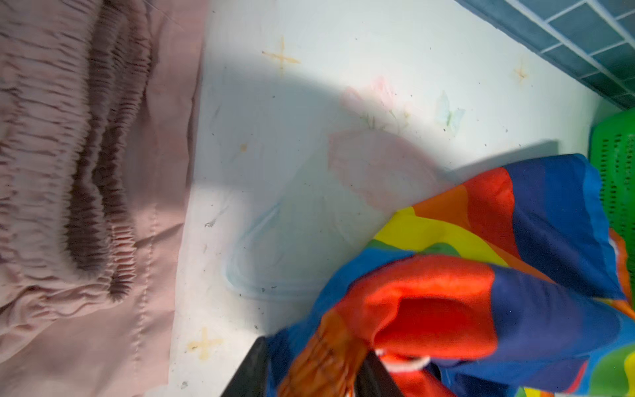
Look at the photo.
the surface at (72, 346) depth value:
5.1 inches
d_depth(the surface at (303, 166), the surface at (194, 101)):
1.4 inches
Distance (the surface at (194, 101), the surface at (342, 45)):
5.3 inches
nearer to lens (the surface at (460, 40) / the surface at (547, 99)):
the surface at (460, 40)
